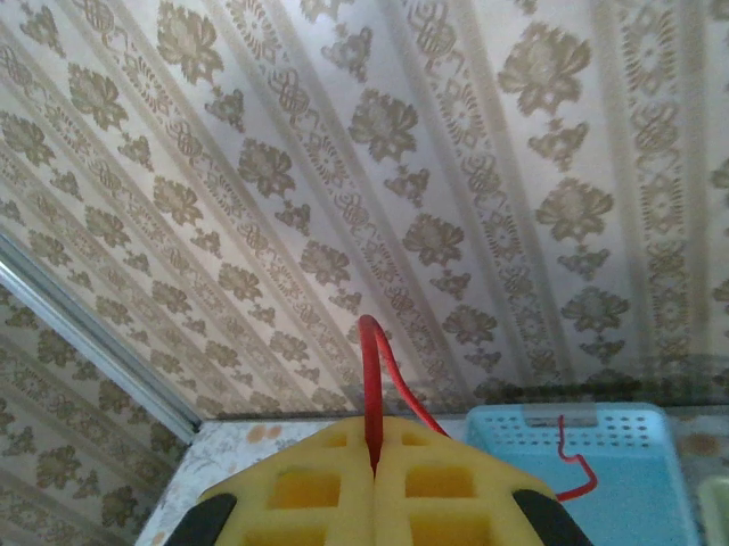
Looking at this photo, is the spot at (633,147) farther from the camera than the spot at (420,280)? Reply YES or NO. NO
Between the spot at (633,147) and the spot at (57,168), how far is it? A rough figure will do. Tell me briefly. roughly 64 cm
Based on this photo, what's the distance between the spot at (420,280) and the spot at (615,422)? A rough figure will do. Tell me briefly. 26 cm or so.
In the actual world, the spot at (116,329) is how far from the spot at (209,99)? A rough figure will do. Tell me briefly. Around 52 cm, point to point.
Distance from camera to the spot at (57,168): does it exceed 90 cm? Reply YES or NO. NO
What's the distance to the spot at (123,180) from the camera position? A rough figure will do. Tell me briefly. That's 54 cm.
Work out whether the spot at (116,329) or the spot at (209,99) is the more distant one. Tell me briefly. Probably the spot at (116,329).
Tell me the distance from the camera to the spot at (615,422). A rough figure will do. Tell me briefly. It's about 48 cm away.
